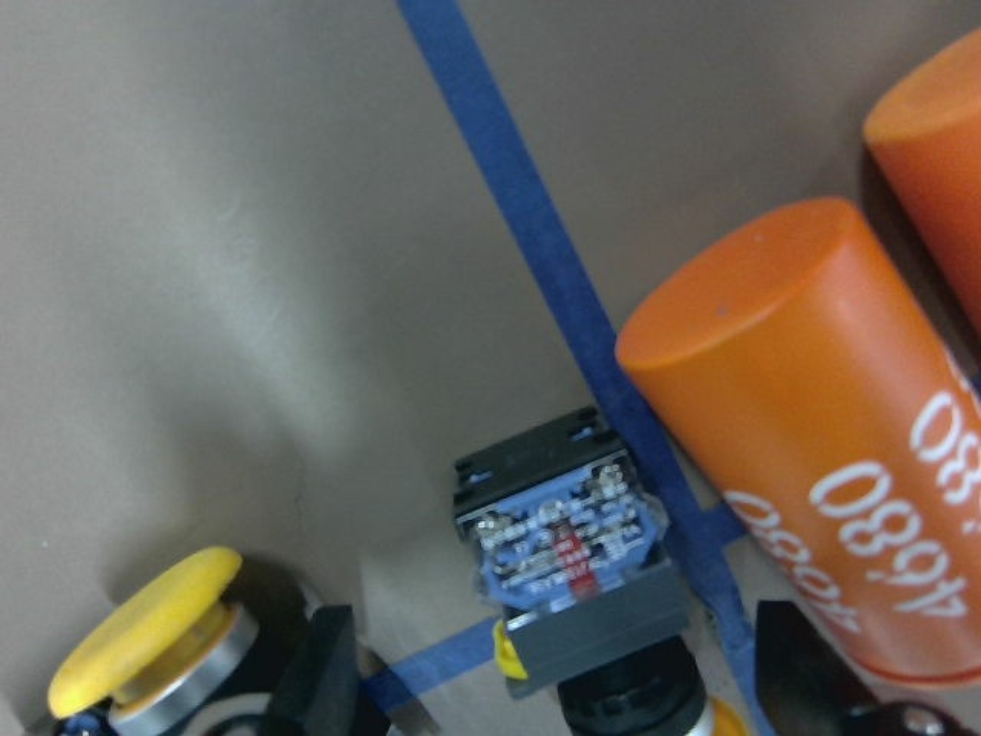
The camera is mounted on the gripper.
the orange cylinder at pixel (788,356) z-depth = 105 millimeters
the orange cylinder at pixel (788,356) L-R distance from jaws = right: 31 millimeters
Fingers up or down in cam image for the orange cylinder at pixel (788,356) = up
